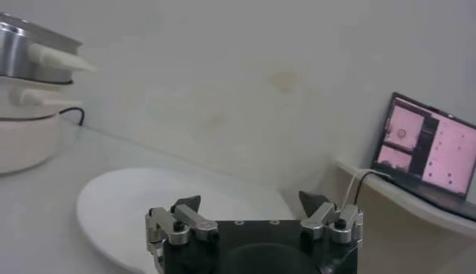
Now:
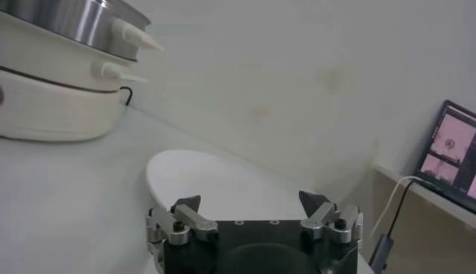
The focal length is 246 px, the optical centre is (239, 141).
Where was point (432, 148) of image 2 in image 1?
[386, 139]
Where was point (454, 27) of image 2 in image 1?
[392, 24]
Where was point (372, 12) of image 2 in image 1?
[315, 14]
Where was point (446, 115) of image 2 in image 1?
[396, 107]
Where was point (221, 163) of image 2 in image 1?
[174, 176]
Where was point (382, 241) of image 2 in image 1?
hidden
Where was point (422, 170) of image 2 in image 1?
[378, 161]
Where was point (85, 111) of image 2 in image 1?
[11, 141]
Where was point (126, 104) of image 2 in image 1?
[79, 125]
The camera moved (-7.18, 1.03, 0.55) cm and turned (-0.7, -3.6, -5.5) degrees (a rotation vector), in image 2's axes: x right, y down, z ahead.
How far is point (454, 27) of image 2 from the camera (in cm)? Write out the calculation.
In image 1: (392, 24)
Lens distortion: small
Without the rotation = (392, 24) rotated by (0.7, 3.6, 5.5) degrees = (427, 32)
Shift in x = 427 - 454 = -27 px
Pixels from centre = 427 - 239 = 188 px
Depth = (focal length × move right - pixels from centre × move ahead) / shift = (246 × (-7.18) - 188 × 0.55) / (-27) = (-1766.28 - 103.4) / (-27) = -1869.68 / (-27) = 69.2 cm
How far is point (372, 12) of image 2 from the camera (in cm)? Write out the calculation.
In image 1: (315, 14)
Lens distortion: small
Without the rotation = (315, 14) rotated by (0.7, 3.6, 5.5) degrees = (345, 16)
Shift in x = 345 - 372 = -27 px
Pixels from centre = 345 - 239 = 106 px
Depth = (focal length × move right - pixels from centre × move ahead) / shift = (246 × (-7.18) - 106 × 0.55) / (-27) = (-1766.28 - 58.3) / (-27) = -1824.58 / (-27) = 67.6 cm
